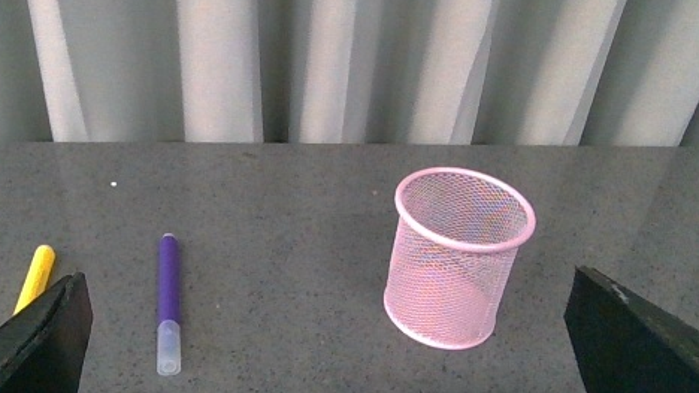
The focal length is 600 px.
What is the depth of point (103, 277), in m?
0.469
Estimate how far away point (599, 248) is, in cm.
51.5
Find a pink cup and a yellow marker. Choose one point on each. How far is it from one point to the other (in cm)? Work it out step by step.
Pink cup: at (456, 257), depth ≈ 36.5 cm
Yellow marker: at (35, 275), depth ≈ 45.1 cm
Offset across the image ≈ 29.3 cm
Depth offset = 45.1 - 36.5 = 8.6 cm
Straight-line distance = sqrt(offset across the image^2 + depth offset^2) = sqrt(29.3^2 + 8.6^2) = 30.5 cm
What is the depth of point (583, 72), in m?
0.626
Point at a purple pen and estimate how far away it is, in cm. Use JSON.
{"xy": [166, 299], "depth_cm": 43.6}
